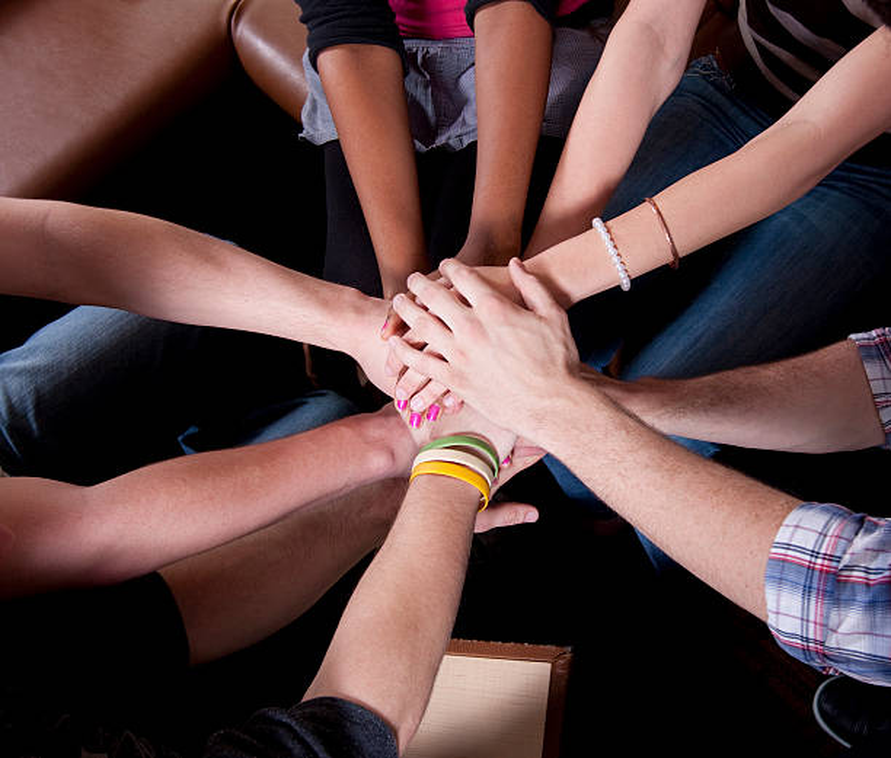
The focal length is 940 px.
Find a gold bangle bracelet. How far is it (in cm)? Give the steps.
Pixel: (666, 232)
Opposite edges: (651, 198), (679, 265)
Size in pixels = √((679 − 651)² + (265 − 198)²) = 73 px
True size ≈ 6.2 cm
Depth = focal length × true size / size in pixels = 940 × 6.2 / 73 = 79.8 cm
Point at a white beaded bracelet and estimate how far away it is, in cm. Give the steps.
Pixel: (613, 253)
Opposite edges: (597, 218), (629, 288)
Size in pixels = √((629 − 597)² + (288 − 218)²) = 77 px
True size ≈ 6.4 cm
Depth = focal length × true size / size in pixels = 940 × 6.4 / 77 = 78.1 cm
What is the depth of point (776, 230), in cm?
86.5
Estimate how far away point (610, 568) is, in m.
1.058
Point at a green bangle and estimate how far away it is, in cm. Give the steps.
Pixel: (466, 444)
Opposite edges: (428, 443), (497, 454)
Size in pixels = √((497 − 428)² + (454 − 443)²) = 70 px
True size ≈ 5.5 cm
Depth = focal length × true size / size in pixels = 940 × 5.5 / 70 = 73.9 cm
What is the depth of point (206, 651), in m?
0.733
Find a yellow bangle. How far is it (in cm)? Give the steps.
Pixel: (454, 475)
Opposite edges: (418, 464), (488, 489)
Size in pixels = √((488 − 418)² + (489 − 464)²) = 74 px
True size ≈ 5.7 cm
Depth = focal length × true size / size in pixels = 940 × 5.7 / 74 = 72.4 cm
